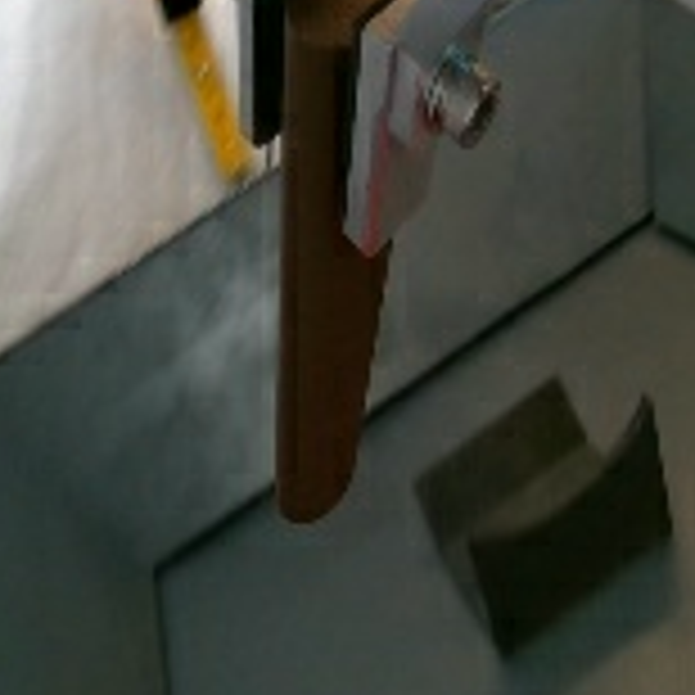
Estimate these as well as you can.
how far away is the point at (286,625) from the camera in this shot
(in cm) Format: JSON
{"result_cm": 50.9}
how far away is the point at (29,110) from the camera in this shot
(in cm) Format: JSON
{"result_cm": 65.2}
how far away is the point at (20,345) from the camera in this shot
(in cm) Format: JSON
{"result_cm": 64.3}
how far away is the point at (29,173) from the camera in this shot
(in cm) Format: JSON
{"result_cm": 66.4}
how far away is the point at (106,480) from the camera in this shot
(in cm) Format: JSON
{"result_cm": 60.8}
